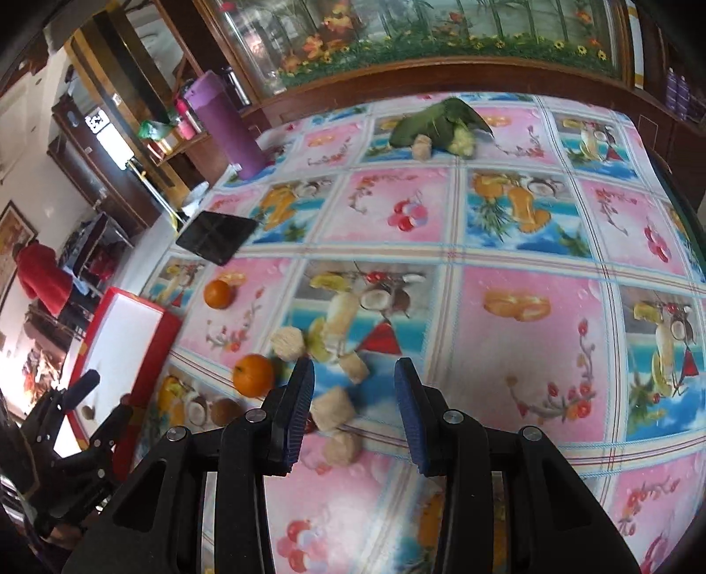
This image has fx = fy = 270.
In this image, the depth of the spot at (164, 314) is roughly 10.3 in.
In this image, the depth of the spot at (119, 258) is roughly 112.8 in.
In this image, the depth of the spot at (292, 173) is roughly 15.4 in.
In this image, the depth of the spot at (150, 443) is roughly 8.1 in.
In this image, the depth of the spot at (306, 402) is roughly 3.8 in.
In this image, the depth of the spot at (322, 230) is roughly 11.2 in.
